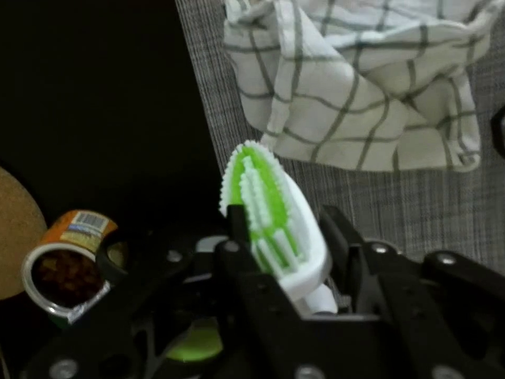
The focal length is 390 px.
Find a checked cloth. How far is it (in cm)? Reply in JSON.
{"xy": [344, 106], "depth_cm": 25.7}
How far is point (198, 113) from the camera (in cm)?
34.4
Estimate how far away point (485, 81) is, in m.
0.321
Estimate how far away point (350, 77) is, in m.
0.242
